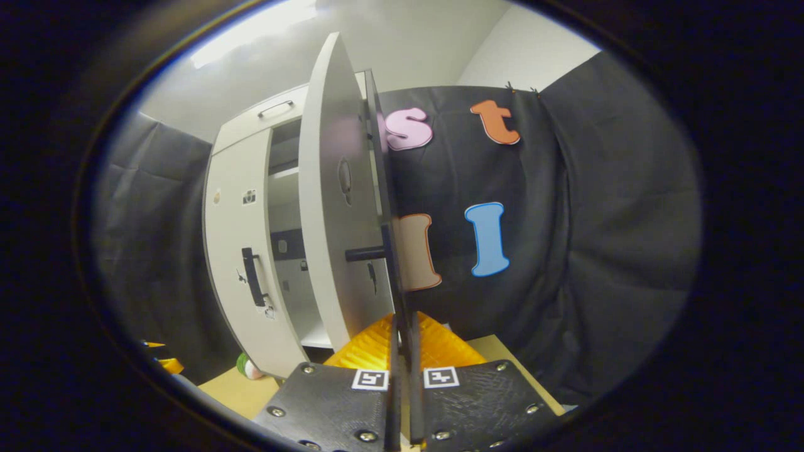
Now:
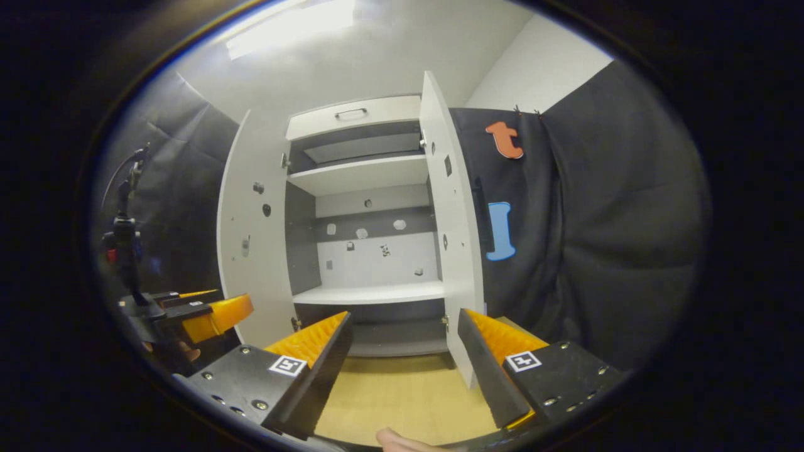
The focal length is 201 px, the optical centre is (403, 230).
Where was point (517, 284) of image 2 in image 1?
[510, 302]
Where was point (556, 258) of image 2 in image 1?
[560, 269]
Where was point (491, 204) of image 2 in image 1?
[476, 207]
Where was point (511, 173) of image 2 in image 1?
[505, 164]
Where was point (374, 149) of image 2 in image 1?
hidden
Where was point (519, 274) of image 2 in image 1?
[514, 290]
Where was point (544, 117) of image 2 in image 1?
[543, 95]
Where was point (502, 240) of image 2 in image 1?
[492, 250]
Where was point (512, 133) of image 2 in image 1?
[505, 113]
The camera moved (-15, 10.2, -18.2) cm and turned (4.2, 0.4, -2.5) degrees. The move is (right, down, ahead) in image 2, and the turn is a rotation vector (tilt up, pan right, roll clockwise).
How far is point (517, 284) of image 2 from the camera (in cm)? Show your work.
Match in image 1: (510, 302)
Lens distortion: too large to triangulate
Depth by eye ≈ 87.0 cm
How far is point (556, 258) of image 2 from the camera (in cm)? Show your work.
Match in image 1: (560, 269)
Lens distortion: too large to triangulate
Depth by eye ≈ 84.0 cm
